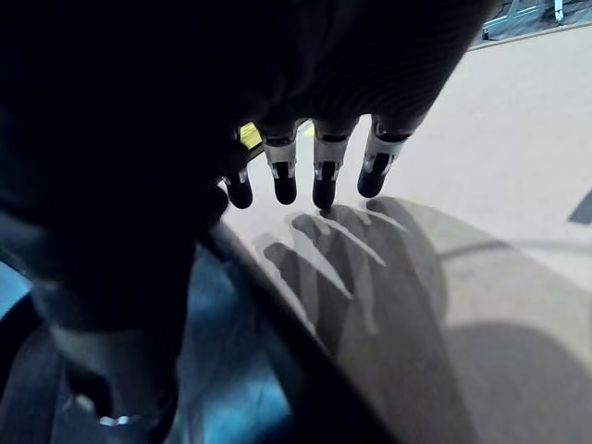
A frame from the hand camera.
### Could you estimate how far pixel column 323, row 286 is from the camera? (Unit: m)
About 0.132 m from the camera.

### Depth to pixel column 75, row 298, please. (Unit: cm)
About 7.0 cm from the camera.

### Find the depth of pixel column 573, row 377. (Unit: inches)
2.5 in or so.

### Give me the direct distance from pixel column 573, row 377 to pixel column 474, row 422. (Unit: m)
My estimate is 0.024 m.

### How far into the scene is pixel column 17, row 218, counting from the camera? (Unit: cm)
Somewhere near 6.4 cm.

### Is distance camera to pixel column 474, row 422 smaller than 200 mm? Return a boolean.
true

